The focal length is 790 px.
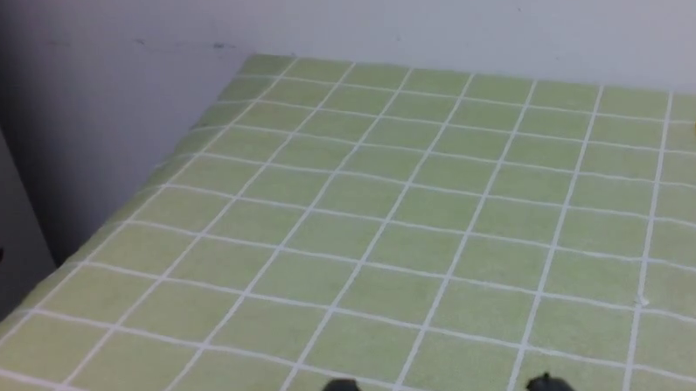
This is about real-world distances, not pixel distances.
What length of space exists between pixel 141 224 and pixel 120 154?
34.0 centimetres

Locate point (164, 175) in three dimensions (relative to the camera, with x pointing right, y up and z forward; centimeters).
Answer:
(-11.2, 1.2, 50.1)

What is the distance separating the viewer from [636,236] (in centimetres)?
41.0

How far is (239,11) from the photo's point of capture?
2.092ft

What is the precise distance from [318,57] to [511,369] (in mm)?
363

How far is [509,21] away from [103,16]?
0.337 metres

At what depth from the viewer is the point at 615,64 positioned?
1.820 feet

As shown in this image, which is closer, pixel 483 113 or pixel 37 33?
pixel 483 113

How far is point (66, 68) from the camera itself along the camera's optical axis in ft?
2.406

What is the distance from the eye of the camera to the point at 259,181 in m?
0.486

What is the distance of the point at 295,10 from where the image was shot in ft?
2.032

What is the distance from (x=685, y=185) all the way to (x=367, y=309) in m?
0.210

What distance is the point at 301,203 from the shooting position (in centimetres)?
46.2

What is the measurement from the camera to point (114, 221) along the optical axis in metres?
0.463

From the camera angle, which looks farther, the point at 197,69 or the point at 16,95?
the point at 16,95

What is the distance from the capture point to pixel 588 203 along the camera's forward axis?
1.446ft

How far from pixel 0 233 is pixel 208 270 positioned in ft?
0.921

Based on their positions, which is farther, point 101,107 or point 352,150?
point 101,107

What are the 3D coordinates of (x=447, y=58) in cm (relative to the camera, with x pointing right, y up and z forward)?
(7.5, 10.4, 59.8)

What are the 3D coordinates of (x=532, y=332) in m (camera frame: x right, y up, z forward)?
(0.085, -0.063, 0.355)

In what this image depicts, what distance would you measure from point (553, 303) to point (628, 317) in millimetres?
36

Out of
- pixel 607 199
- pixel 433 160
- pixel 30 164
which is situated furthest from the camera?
pixel 30 164

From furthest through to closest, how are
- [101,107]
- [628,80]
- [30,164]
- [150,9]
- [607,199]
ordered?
[30,164]
[101,107]
[150,9]
[628,80]
[607,199]
